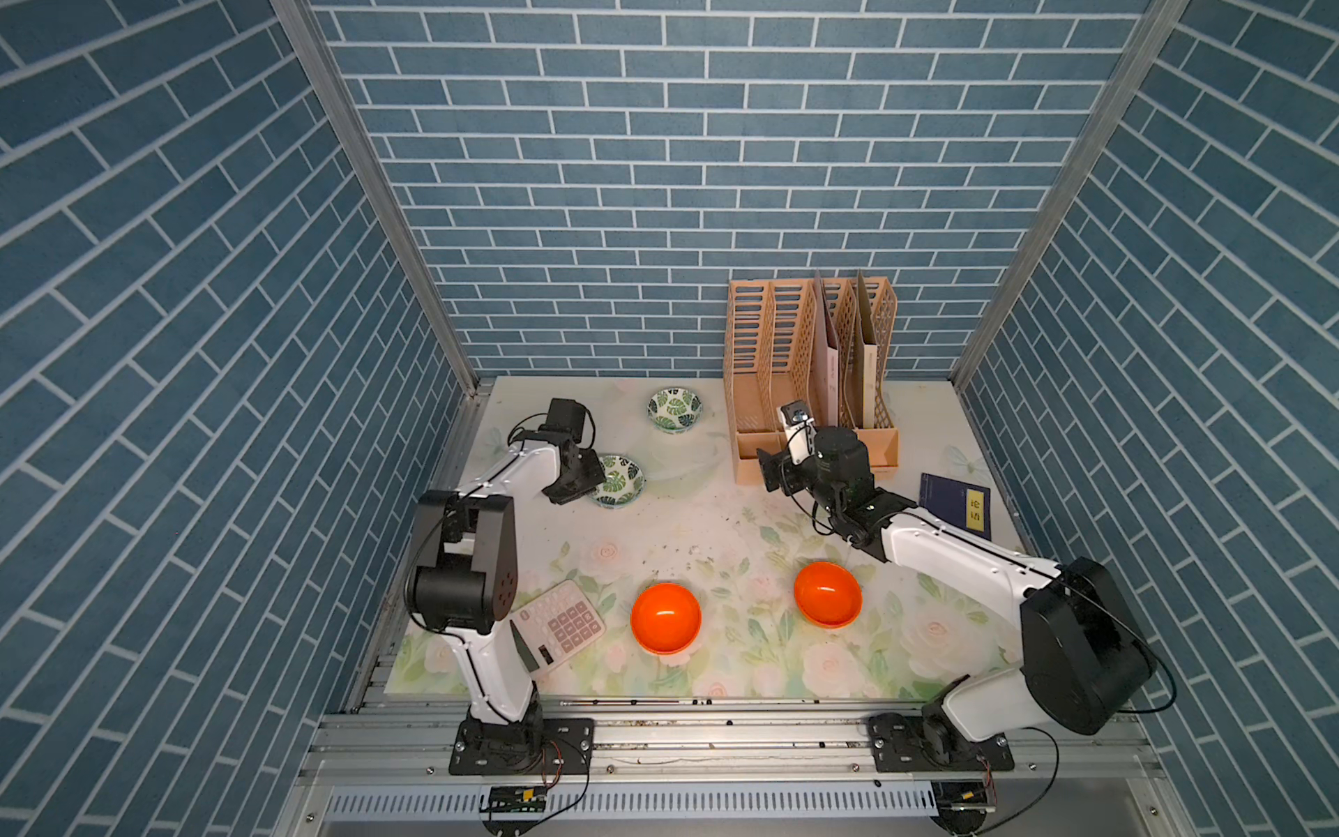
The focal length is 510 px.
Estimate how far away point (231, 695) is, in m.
0.620
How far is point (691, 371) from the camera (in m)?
1.259
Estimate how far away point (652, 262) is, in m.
1.017
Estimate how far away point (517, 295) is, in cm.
108.7
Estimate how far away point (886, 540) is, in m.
0.615
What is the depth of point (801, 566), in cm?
93.7
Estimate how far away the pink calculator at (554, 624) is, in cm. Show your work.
Edges: (538, 598), (571, 651)
True size: about 10.5 cm
Apparent size = sqrt((571 - 538)^2 + (651 - 598)^2) = 62 px
Depth = focal length * true size / apparent size = 510 * 10.5 / 62 = 86.4 cm
